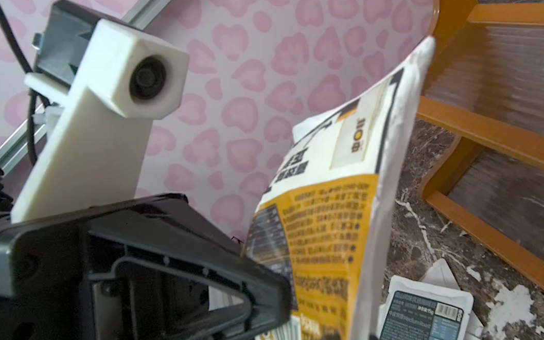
**Need depth of the point at column 66, row 72 from the camera. (Unit: centimetres) Leave out the unit.**
14.8

**Does the point at column 51, row 193 sit beyond the 11 cm mark from the camera? Yes or no?**
yes

**For my depth test, please say which of the point at column 14, row 288 and the point at column 61, row 91 is the farther object.**
point at column 61, row 91

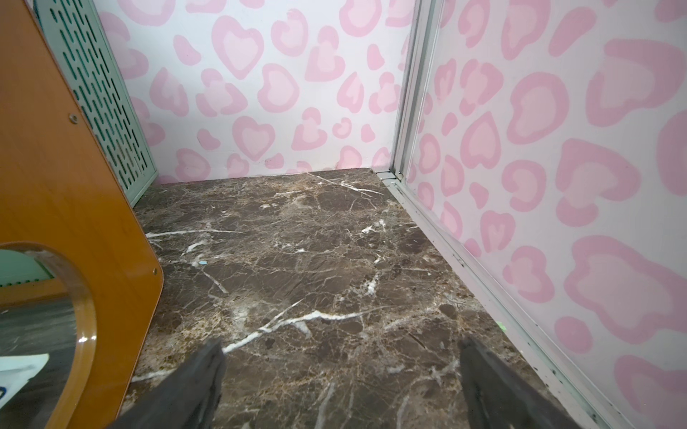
**Need depth of the point at column 341, row 295 from the camera. (Unit: centimetres) Leave out the unit.**
25.2

**Does the point at column 373, row 54 sit beyond the 20 cm mark from the camera? Yes or no?**
yes

**For my depth test, please say which of the point at column 59, row 256 and the point at column 249, row 200 is the farther object.**
point at column 249, row 200

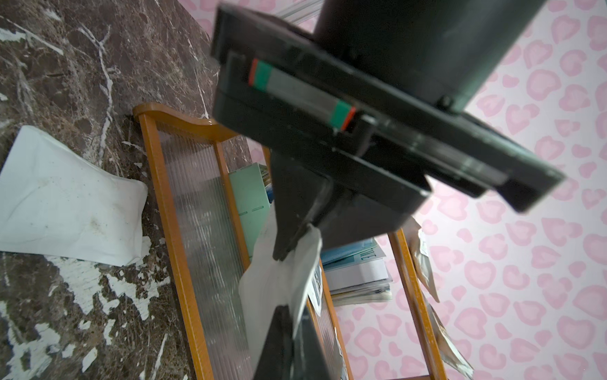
**Need depth of the point at column 140, row 220 from the camera. (Unit: centimetres) Leave out the unit.**
26.6

**Does the point at column 141, row 212 sit beyond the 50 cm mark from the camera? Yes or no?**
no

**For my depth test, please say which of the point at column 516, row 77 and the point at column 116, row 55 is the farther object.**
point at column 516, row 77

